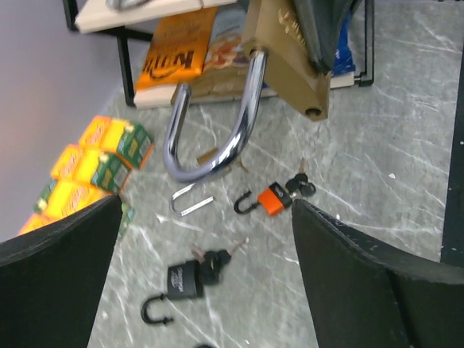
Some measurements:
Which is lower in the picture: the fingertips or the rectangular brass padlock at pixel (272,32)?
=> the fingertips
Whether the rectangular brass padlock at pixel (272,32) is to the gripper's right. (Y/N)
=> Y
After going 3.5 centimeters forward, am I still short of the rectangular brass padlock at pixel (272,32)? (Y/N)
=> Y
